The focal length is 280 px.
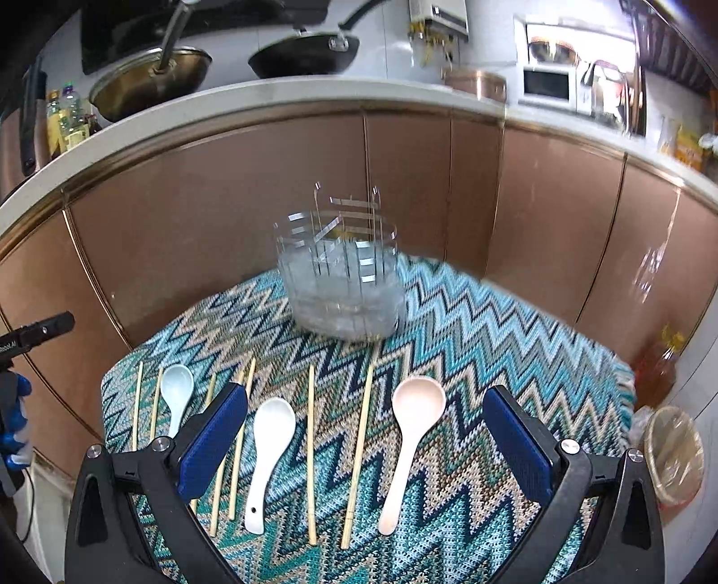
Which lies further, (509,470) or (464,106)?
(464,106)

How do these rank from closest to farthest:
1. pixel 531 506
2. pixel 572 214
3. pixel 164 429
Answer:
1. pixel 531 506
2. pixel 164 429
3. pixel 572 214

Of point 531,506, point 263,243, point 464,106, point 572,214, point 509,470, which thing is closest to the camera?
point 531,506

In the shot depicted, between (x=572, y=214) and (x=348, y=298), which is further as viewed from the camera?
(x=572, y=214)

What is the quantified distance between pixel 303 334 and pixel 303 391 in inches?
3.66

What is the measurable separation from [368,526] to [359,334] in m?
0.21

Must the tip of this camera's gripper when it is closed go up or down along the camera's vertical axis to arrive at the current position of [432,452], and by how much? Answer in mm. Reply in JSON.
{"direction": "down", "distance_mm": 95}

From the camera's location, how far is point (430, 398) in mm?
247

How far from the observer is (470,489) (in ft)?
0.60

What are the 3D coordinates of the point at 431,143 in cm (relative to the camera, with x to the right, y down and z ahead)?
(16.5, -40.7, 59.4)

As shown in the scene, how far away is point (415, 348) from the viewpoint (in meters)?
0.33

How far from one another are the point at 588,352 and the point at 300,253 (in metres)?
0.40

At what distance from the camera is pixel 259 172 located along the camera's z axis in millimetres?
403

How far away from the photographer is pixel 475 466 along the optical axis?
0.20 m

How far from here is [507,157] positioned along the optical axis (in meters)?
0.78

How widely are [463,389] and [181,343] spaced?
1.258ft

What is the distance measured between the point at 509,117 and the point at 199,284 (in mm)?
1025

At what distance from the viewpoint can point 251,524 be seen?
0.532 ft

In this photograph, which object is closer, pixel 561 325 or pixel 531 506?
pixel 531 506

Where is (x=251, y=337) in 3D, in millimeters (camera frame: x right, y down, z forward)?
(-155, 43, 353)

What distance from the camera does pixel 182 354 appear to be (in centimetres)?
32.5

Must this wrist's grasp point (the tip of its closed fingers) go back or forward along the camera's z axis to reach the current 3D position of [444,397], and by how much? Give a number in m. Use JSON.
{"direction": "forward", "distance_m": 0.114}

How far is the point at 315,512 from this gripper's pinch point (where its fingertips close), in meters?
0.15

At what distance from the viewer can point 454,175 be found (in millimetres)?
706

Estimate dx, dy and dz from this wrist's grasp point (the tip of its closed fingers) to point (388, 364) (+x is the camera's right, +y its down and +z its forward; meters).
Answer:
(0.026, 0.030, 0.180)

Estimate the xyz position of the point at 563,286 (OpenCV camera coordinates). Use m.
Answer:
(0.717, -0.070, 0.812)

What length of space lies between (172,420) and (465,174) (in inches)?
35.00
